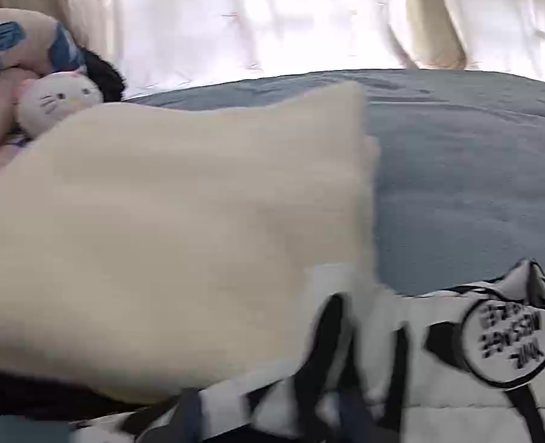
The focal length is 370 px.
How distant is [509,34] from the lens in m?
0.780

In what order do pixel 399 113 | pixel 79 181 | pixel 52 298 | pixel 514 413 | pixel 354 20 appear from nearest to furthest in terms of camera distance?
1. pixel 514 413
2. pixel 52 298
3. pixel 79 181
4. pixel 399 113
5. pixel 354 20

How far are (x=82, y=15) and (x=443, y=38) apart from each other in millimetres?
962

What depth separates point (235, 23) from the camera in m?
0.877

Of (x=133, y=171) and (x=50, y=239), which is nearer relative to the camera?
(x=50, y=239)

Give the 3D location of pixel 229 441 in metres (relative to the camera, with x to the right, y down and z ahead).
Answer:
(-0.012, 0.063, 0.093)

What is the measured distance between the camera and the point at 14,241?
5.92 inches

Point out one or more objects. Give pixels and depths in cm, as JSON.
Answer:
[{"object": "blue bedspread", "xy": [538, 186], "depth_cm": 28.5}, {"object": "white cat plush", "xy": [58, 98], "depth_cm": 54.1}, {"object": "folded cream cloth", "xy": [157, 240], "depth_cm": 15.1}]

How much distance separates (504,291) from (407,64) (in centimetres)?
89.9

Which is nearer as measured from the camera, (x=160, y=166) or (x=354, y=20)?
(x=160, y=166)

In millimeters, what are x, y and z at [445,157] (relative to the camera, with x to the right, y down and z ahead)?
(170, -71, 341)

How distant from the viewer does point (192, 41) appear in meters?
0.903

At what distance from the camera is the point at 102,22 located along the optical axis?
869 mm

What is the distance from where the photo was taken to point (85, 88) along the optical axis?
23.87 inches

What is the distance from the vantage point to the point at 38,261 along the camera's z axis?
0.469ft

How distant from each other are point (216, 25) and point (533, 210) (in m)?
0.881

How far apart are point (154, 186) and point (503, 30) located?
41.39 inches

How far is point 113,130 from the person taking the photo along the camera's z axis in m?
0.245
